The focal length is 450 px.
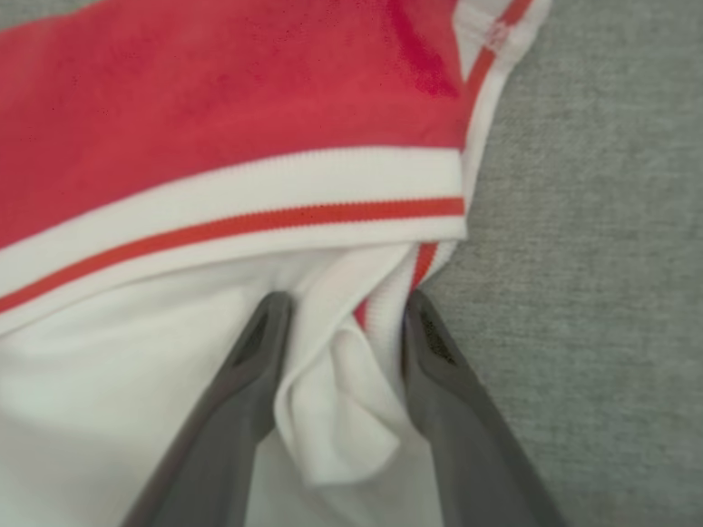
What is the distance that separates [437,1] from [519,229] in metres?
0.051

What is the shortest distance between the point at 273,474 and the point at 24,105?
4.27 inches

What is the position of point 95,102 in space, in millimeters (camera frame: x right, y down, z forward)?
(-62, -39, 104)

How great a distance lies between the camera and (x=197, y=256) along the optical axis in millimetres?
98

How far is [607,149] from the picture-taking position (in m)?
0.092

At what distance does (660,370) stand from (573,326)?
1.8cm

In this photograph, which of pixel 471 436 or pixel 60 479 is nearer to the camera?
pixel 471 436

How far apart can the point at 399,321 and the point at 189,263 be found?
4.8 centimetres

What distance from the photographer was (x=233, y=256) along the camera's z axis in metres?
0.097

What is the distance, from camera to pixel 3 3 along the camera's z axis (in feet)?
0.372

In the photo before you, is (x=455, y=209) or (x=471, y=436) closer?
(x=471, y=436)

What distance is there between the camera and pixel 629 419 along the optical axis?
0.292 ft

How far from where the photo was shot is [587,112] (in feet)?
0.306

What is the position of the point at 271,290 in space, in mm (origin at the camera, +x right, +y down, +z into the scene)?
(-18, 6, 101)

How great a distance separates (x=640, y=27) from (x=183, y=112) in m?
0.098

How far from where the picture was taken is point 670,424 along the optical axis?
8.8cm

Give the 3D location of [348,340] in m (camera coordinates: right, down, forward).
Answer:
(-0.001, 0.016, 0.095)

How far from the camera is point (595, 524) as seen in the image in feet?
0.292

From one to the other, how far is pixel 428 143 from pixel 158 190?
6.2cm

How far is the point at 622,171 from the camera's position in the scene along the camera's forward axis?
0.301 feet
